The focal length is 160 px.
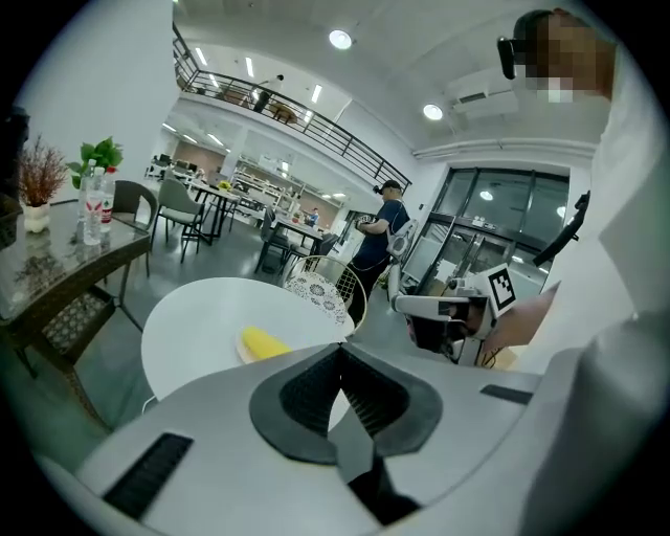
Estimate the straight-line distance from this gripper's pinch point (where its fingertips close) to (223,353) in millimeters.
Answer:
302

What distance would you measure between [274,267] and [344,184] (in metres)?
3.813

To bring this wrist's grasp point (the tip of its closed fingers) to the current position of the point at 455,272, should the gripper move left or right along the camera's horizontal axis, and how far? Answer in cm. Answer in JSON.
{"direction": "right", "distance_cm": 301.6}

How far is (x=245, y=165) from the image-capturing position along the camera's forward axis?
145.05 inches

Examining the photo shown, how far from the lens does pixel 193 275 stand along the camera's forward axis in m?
1.245

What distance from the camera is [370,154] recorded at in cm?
427.3

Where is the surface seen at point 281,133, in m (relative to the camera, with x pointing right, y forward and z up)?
(-1.414, 3.254, 3.425)

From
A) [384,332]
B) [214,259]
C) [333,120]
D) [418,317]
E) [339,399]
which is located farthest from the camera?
[333,120]

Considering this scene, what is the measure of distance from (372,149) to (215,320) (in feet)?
18.373

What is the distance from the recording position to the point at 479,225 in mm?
3074

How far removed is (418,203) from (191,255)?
5.747 m

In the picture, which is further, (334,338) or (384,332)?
(384,332)

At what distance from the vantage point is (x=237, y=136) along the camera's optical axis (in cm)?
288.0

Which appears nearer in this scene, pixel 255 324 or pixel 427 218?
pixel 255 324

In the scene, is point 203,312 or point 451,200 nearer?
point 203,312

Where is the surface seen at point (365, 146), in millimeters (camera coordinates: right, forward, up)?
(906, 4089, 3648)

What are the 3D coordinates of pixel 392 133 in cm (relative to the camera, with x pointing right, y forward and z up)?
(187.5, 421.8, 444.6)

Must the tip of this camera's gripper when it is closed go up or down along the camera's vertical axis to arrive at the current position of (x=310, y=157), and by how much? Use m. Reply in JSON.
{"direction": "up", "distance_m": 3.025}

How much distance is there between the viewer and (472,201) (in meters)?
3.403

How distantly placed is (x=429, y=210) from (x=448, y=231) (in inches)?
38.84

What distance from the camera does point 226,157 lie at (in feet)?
9.810

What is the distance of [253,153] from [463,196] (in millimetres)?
6436

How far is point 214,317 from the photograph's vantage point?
323 mm

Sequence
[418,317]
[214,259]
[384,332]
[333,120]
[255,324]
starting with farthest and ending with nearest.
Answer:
[333,120], [384,332], [214,259], [255,324], [418,317]

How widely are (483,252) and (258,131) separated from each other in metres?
6.249

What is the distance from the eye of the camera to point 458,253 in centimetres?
352.0

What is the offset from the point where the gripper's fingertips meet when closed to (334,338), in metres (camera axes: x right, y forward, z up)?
(-0.012, 0.338, -0.164)
